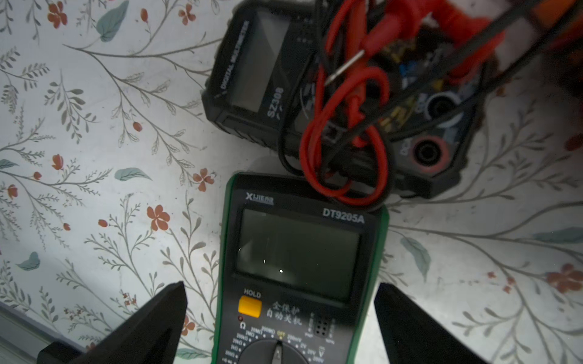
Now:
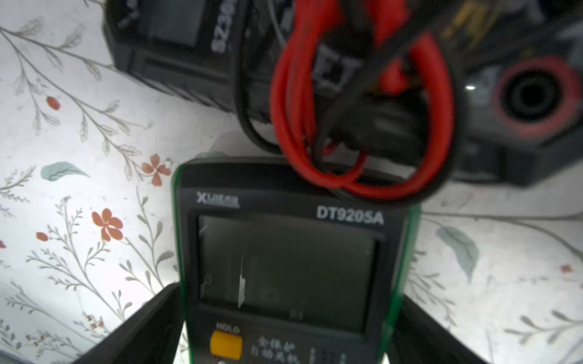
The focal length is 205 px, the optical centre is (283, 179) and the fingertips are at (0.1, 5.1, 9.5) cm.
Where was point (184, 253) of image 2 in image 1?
[230, 234]
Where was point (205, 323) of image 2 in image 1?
[236, 288]
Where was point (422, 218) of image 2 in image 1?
[390, 229]
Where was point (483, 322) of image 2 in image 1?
[437, 315]
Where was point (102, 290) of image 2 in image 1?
[141, 271]
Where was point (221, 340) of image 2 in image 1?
[246, 302]
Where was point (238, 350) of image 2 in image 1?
[258, 310]
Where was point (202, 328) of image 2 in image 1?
[233, 292]
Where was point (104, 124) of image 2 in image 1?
[171, 144]
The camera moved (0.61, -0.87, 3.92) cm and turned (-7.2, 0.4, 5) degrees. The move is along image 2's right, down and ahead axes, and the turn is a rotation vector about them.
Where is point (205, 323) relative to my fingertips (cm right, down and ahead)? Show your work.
Same point in image 1: (236, 288)
Lens distortion: small
Without the rotation = (236, 288) rotated by (7.2, -0.4, -5) degrees = (245, 260)
Parallax in y = 260 - 323 = -63 px
Pixels from centre = 260 - 179 = 81 px
Depth = (focal length × move down - pixels from centre × move ahead) / parallax = (205 × (-0.87) - 81 × 3.92) / (-63) = (-178.35 - 317.52) / (-63) = -495.87 / (-63) = 7.9 cm
Right of the camera ≈ -3.0 cm
Down from the camera ≈ 5.2 cm
Offset = (right, down, depth) - fingertips = (-3.0, 5.2, 7.9) - (0.1, 5.1, 9.5) = (-3.1, 0.1, -1.6) cm
Is that point where the fingertips would close? maybe
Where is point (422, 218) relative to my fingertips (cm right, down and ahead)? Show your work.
Same point in image 1: (390, 229)
Lens distortion: small
Without the rotation = (390, 229) rotated by (7.2, -0.4, -5) degrees = (389, 193)
Parallax in x = 389 - 422 = -33 px
Pixels from centre = 389 - 283 = 106 px
Depth = (focal length × move right - pixels from centre × move ahead) / parallax = (205 × 0.61 - 106 × 3.92) / (-33) = (125.05 - 415.52) / (-33) = -290.47 / (-33) = 8.8 cm
Right of the camera = (x - centre x) × depth / focal length = (422 - 283) × 8.8 / 205 = 6.0 cm
Down from the camera = (y - centre y) × depth / focal length = (218 - 179) × 8.8 / 205 = 1.7 cm
Offset = (right, down, depth) - fingertips = (6.0, 1.7, 8.8) - (0.1, 5.1, 9.5) = (5.9, -3.4, -0.7) cm
Is that point where the fingertips would close? no
